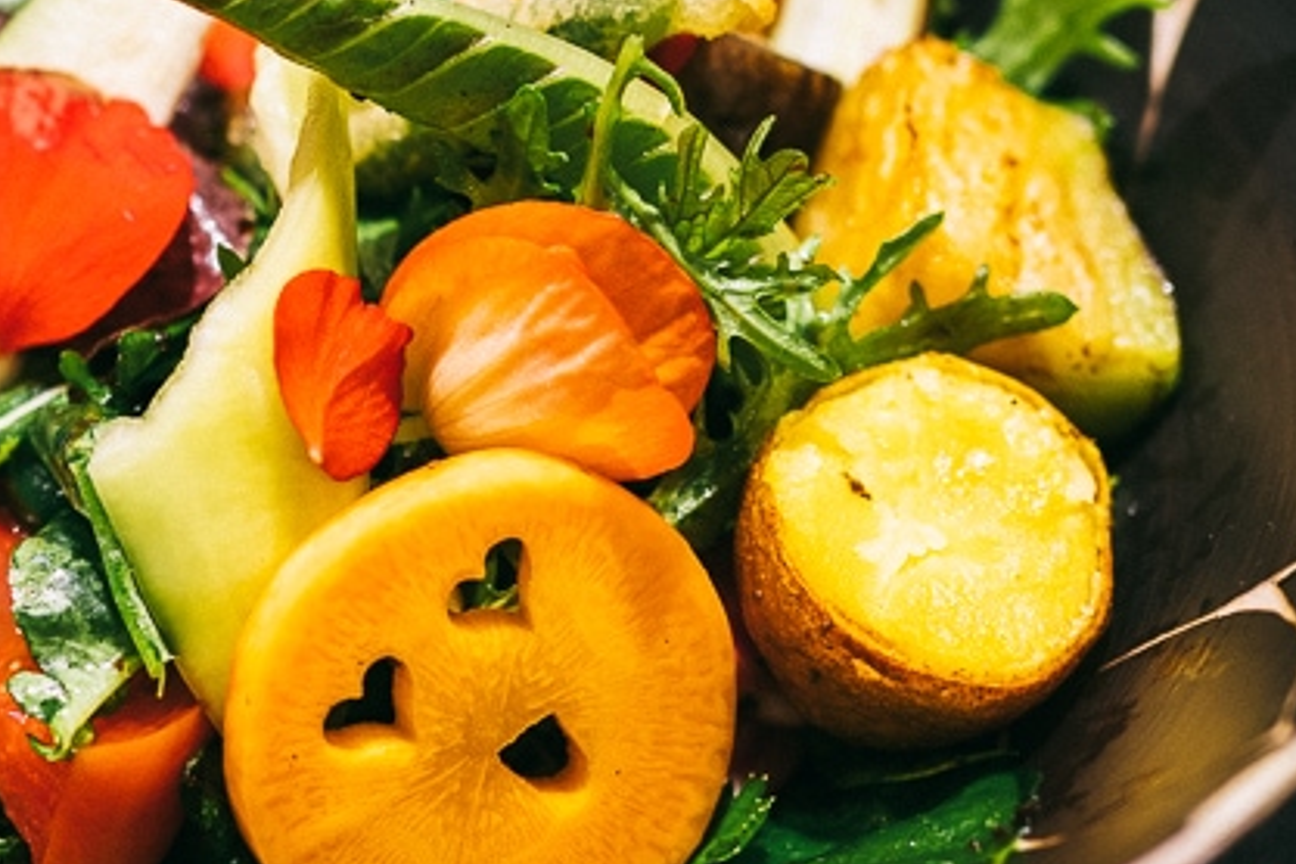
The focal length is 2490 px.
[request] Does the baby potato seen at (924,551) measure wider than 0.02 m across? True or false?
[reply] true
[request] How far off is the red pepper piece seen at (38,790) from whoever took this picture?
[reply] It's about 21 cm away.
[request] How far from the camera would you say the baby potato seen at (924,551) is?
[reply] I'd say 21 cm.
